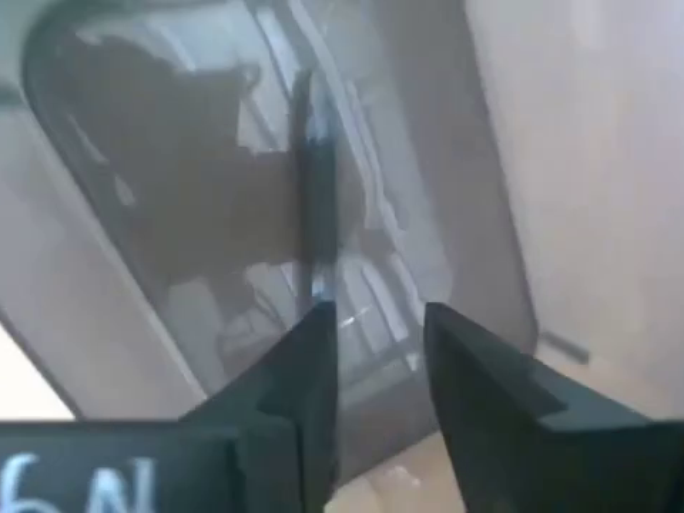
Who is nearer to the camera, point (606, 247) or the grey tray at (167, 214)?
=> grey tray at (167, 214)
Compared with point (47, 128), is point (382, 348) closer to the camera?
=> No.
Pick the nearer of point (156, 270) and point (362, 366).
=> point (156, 270)
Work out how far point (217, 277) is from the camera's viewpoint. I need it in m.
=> 0.136
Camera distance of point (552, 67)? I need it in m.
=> 0.152
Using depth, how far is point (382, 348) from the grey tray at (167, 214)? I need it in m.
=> 0.084
